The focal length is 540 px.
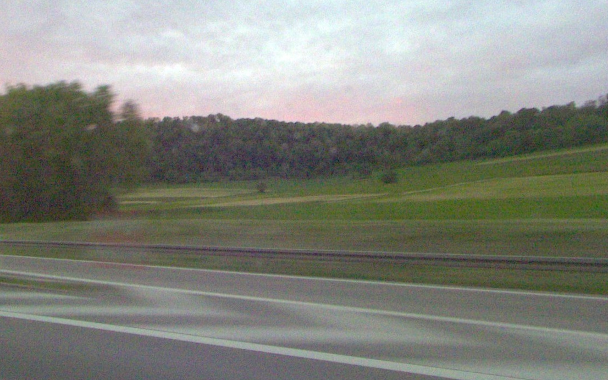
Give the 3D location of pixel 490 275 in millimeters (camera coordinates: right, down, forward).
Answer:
(5572, 2507, 17070)

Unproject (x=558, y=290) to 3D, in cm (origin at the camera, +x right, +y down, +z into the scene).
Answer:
(575, 222, 1304)

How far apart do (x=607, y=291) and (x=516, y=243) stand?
539 centimetres

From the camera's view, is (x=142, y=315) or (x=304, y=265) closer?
(x=142, y=315)

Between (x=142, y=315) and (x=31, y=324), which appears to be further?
(x=142, y=315)

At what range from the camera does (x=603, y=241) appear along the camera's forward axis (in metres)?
17.2

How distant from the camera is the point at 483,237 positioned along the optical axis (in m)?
19.2

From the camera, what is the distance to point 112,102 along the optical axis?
6892 centimetres

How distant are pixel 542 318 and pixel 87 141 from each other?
69740 mm

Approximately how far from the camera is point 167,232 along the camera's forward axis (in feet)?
93.4

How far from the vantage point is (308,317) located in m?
8.59

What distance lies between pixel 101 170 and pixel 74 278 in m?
63.7

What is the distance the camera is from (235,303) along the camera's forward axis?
32.4ft

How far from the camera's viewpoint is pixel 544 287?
44.0 feet

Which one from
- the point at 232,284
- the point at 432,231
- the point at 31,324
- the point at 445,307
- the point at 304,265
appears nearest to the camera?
the point at 31,324

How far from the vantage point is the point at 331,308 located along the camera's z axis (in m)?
9.52

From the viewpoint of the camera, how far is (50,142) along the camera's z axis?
67350mm

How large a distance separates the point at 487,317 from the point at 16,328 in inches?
282

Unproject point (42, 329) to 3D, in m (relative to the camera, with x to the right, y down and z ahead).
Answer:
(-3.68, 1.89, 7.16)

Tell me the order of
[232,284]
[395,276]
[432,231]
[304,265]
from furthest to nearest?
[432,231] > [395,276] > [304,265] > [232,284]

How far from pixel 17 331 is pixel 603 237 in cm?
1649

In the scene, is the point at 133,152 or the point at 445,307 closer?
the point at 445,307

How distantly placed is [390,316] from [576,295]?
591 cm
